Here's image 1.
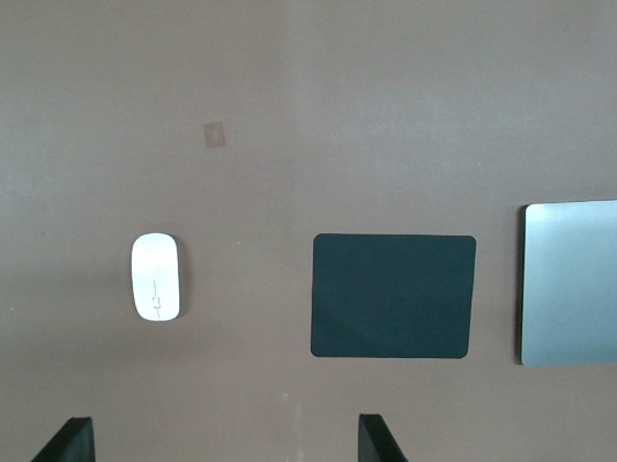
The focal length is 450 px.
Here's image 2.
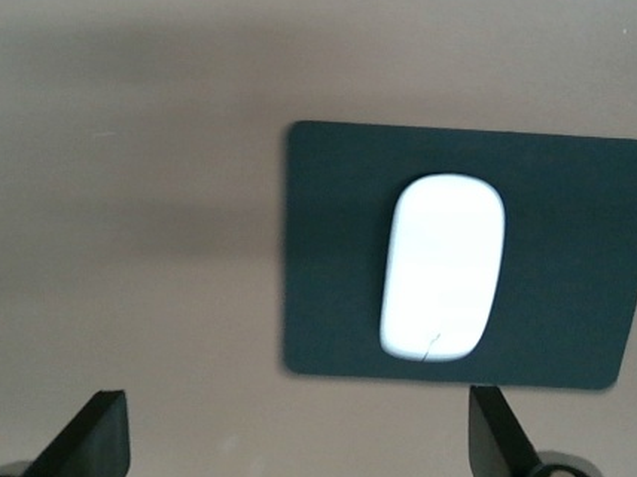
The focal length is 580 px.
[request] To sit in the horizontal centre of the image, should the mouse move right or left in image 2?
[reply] left
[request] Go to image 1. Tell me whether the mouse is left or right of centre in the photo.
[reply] left
